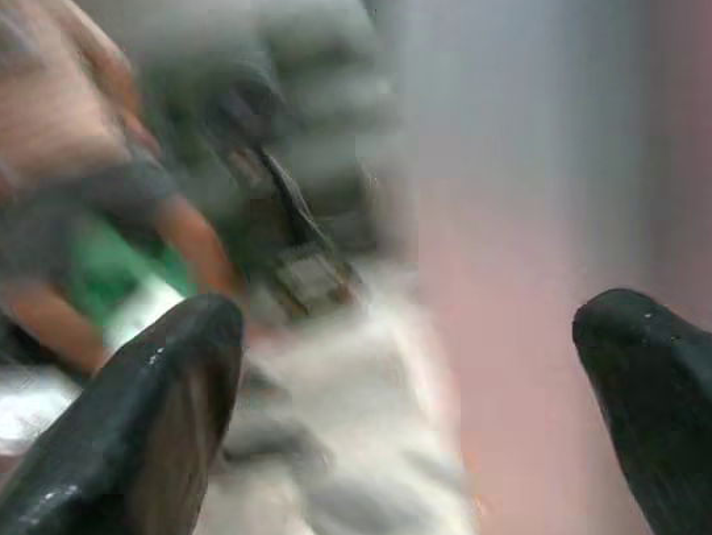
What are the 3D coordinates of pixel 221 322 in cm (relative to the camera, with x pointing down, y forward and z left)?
(0.9, 9.1, 2.3)

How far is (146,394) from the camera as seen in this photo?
0.07 metres

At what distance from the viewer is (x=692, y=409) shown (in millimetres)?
66

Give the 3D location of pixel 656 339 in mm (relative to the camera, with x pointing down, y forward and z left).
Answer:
(11, 76, -44)

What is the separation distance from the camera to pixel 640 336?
0.08 meters

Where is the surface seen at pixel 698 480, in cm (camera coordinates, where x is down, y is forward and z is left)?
(2.7, 6.6, -4.4)

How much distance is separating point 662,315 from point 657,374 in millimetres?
13

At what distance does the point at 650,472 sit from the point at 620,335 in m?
0.02

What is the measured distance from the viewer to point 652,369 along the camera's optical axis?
7.5 cm

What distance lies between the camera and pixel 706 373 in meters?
0.07

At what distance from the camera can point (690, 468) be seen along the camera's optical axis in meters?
0.07

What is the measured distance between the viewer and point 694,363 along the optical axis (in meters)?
0.07

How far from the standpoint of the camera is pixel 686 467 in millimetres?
68

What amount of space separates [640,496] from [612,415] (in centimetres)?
1.3

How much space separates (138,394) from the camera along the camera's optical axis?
65 mm
